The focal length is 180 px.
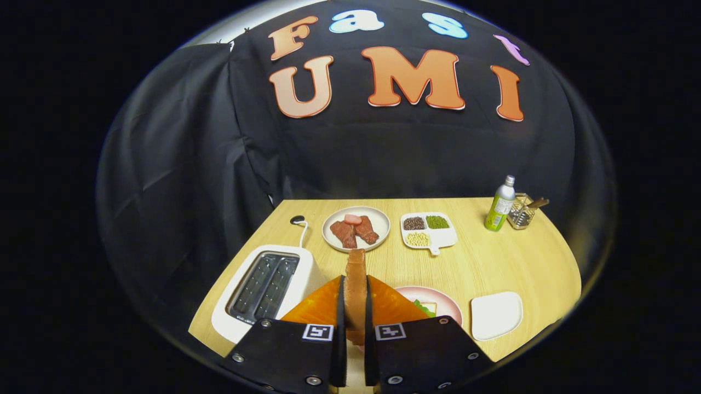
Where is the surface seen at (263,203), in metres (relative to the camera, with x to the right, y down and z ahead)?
(-0.511, -0.008, 0.915)

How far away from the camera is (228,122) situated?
2.034 ft

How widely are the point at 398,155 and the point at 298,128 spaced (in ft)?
1.489

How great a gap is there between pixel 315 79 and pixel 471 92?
23.65 inches

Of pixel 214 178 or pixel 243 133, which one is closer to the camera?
pixel 214 178

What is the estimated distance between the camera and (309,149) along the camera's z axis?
0.749 m

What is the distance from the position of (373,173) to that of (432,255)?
467 millimetres

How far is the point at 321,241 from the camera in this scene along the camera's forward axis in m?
0.498

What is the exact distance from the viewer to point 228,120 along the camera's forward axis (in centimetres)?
61.6

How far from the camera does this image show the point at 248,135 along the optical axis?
0.725 m

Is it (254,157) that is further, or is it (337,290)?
(254,157)

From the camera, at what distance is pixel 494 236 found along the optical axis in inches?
15.85

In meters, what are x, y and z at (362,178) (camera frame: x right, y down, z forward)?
(0.033, -0.129, 0.770)

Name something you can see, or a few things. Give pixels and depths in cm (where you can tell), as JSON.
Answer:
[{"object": "green bottle", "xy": [499, 205], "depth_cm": 38.1}, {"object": "pale wooden table", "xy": [493, 262], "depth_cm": 32.4}, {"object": "pink plate", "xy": [446, 306], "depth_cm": 24.8}, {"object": "toaster", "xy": [268, 290], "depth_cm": 19.9}, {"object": "leafy greens", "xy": [422, 307]}, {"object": "small wire holder", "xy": [523, 213]}]

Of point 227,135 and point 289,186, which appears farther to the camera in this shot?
point 289,186

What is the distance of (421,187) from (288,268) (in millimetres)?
642

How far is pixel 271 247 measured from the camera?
0.263 m

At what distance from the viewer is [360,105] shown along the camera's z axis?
0.573 m
